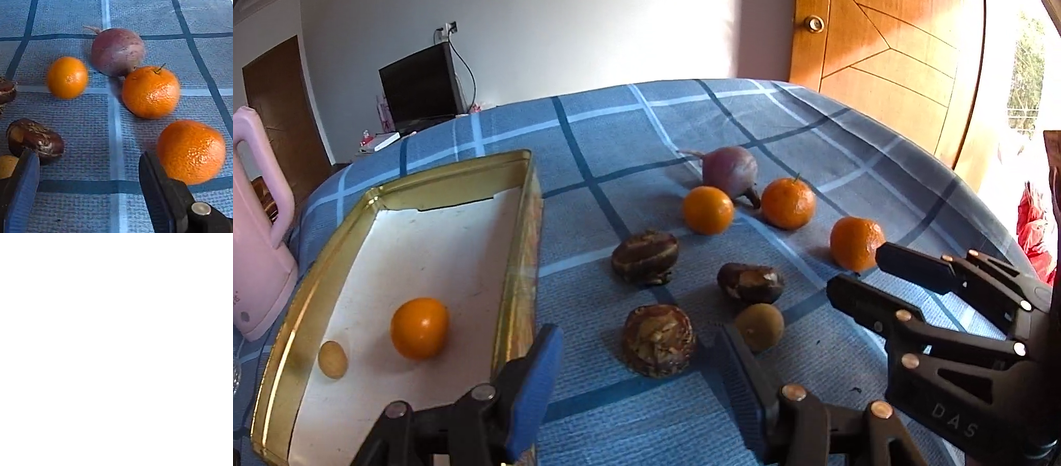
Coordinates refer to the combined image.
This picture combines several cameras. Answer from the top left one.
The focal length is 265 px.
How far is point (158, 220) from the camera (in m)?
0.082
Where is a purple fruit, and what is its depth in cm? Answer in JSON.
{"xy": [118, 51], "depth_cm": 23.7}
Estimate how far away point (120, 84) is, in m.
0.252
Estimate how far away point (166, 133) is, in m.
0.163
